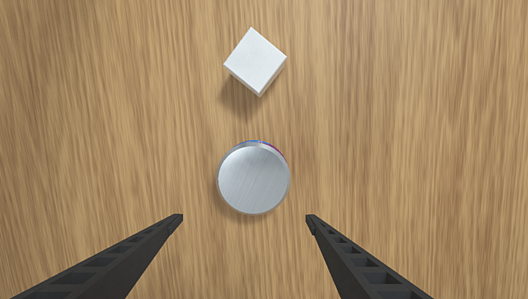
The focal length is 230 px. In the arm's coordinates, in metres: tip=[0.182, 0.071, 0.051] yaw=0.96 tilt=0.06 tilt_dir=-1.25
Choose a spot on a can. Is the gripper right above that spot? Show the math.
Can: at (253, 177)
Spot straight below the gripper: (253, 180)
Offset right in the image: about -0.001 m
Offset up in the image: about 0.003 m
Image right, in the arm's axes = (cos(yaw), sin(yaw)) = (cos(0.96), sin(0.96)) = (0.574, 0.819)
Image up, in the arm's axes = (-sin(yaw), cos(yaw)) = (-0.819, 0.574)
Move = offset right * image right + offset up * image up = -0.001 * (0.574, 0.819) + 0.003 * (-0.819, 0.574) = (-0.003, 0.001) m
New position = tip + move = (0.182, 0.071) + (-0.003, 0.001) = (0.179, 0.072) m
Distance to move = sqrt((-0.003)^2 + 0.001^2) = 0.003 m
Lined up (within 0.02 m)? 0.003 < 0.02, so yes
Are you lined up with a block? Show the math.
Block: at (255, 62)
Spot straight below the gripper: (253, 180)
Offset right in the image: about 0.002 m
Offset up in the image: about 0.124 m
Image right, in the arm's axes = (cos(yaw), sin(yaw)) = (cos(0.96), sin(0.96)) = (0.574, 0.819)
Image up, in the arm's axes = (-sin(yaw), cos(yaw)) = (-0.819, 0.574)
Move = offset right * image right + offset up * image up = 0.002 * (0.574, 0.819) + 0.124 * (-0.819, 0.574) = (-0.100, 0.073) m
New position = tip + move = (0.182, 0.071) + (-0.100, 0.073) = (0.082, 0.144) m
Distance to move = sqrt((-0.100)^2 + 0.073^2) = 0.124 m
Lined up (within 0.02 m)? 0.124 >= 0.02, so no
